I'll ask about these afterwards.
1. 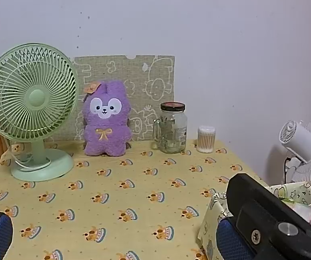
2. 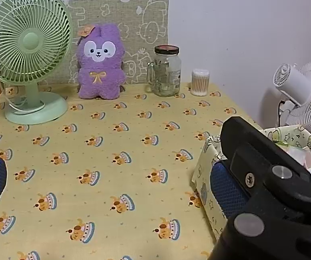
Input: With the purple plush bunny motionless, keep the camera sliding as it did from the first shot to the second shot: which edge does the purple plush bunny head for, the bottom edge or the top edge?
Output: the top edge
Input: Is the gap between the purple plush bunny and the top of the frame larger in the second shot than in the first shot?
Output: no
